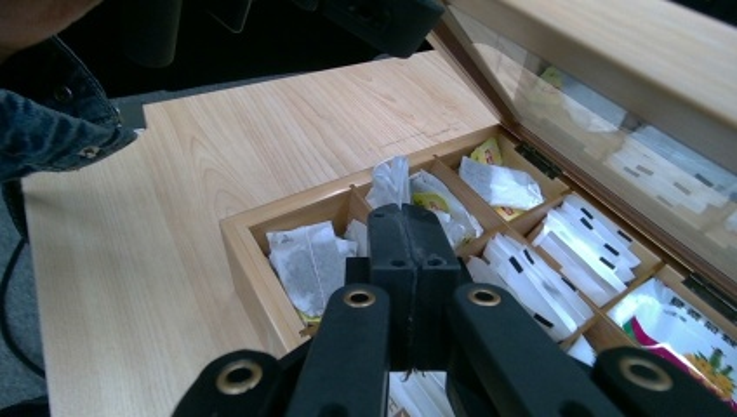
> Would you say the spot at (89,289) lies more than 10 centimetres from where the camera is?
yep
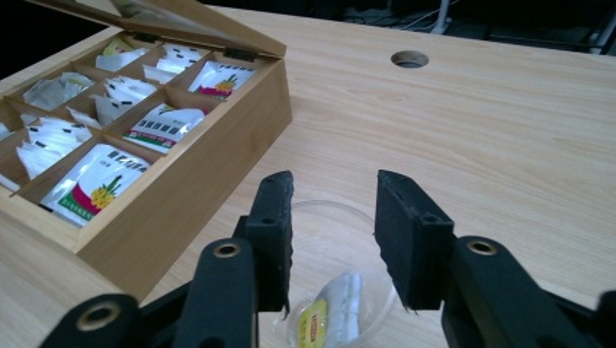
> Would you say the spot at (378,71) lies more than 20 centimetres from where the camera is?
yep
